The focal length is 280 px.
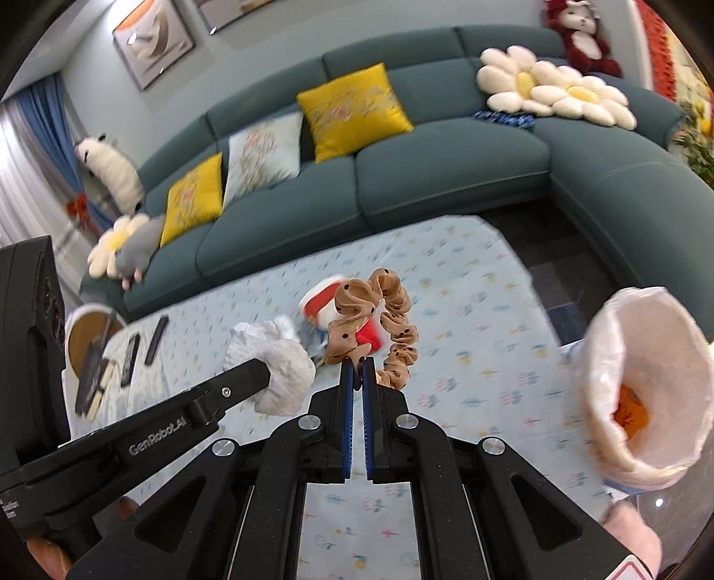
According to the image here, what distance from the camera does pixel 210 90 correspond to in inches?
42.60

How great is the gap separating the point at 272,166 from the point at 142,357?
87.3 cm

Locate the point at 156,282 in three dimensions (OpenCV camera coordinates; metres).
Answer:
(-0.951, -0.085, 1.049)

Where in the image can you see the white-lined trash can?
(646, 393)

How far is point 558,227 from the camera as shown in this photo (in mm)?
923

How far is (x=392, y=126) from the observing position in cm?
96.2

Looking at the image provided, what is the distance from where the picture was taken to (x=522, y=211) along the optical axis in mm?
1048

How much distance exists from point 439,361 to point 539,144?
2.900 ft

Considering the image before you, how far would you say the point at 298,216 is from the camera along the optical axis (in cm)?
89.1

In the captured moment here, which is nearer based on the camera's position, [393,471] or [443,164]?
[393,471]

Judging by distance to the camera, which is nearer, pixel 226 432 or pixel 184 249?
pixel 226 432

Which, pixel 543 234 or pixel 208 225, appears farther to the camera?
pixel 208 225

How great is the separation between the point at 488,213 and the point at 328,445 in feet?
4.161

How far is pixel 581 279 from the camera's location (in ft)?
2.467

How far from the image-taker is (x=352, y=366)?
12.1 cm

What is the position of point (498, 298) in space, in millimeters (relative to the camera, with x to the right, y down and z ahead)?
(192, -3, 347)

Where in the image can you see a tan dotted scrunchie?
(383, 321)

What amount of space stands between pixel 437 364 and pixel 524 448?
147mm

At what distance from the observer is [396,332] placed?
147mm
